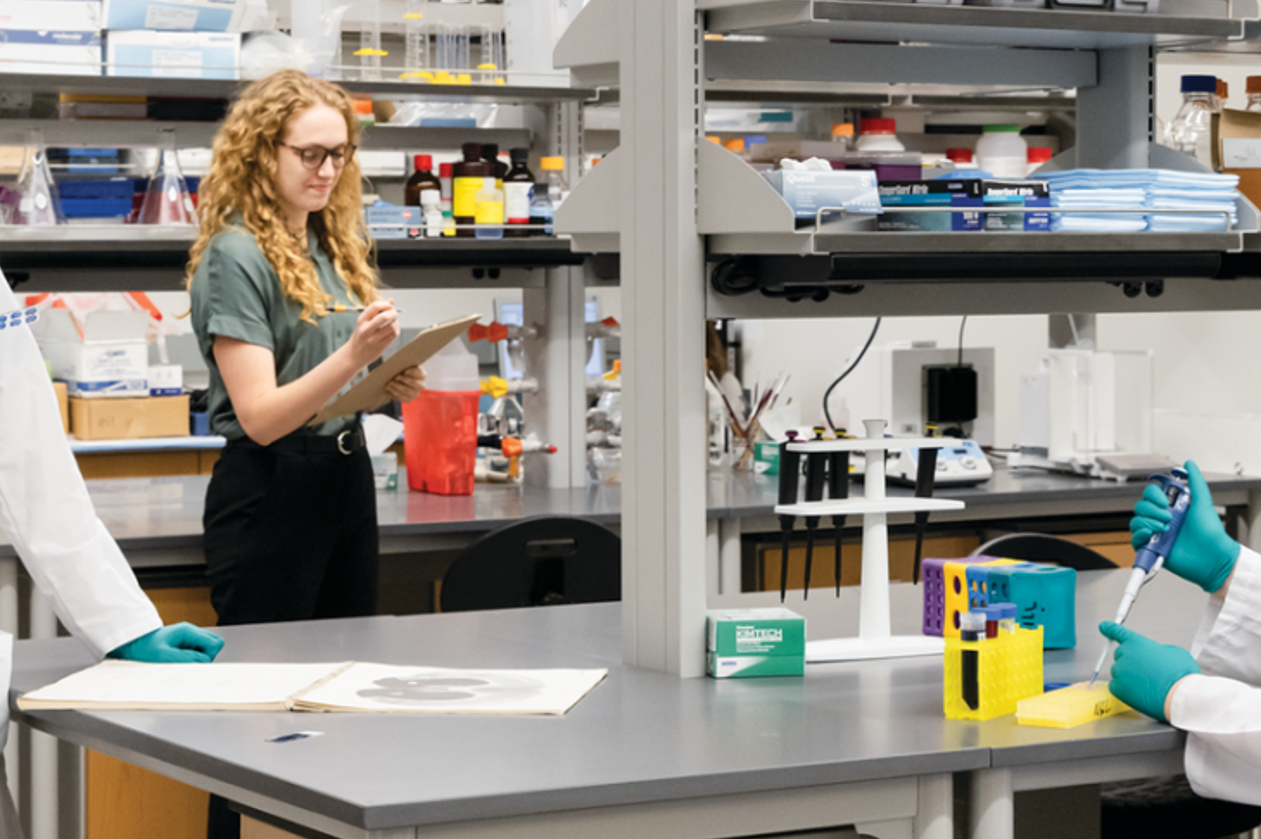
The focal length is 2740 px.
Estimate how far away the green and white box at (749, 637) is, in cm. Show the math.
Endpoints: (704, 643), (806, 643)
Physical size ≈ 11.6 cm
Apparent size = 806 - 704 = 102 px
Depth = focal length × physical size / apparent size = 2740 × 11.6 / 102 = 311.6 cm
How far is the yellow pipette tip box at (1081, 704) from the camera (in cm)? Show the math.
Endpoints: (1014, 719), (1115, 696)
Physical size ≈ 10.7 cm
Apparent size = √((1115 - 1014)² + (719 - 696)²) = 104 px
Depth = focal length × physical size / apparent size = 2740 × 10.7 / 104 = 281.9 cm
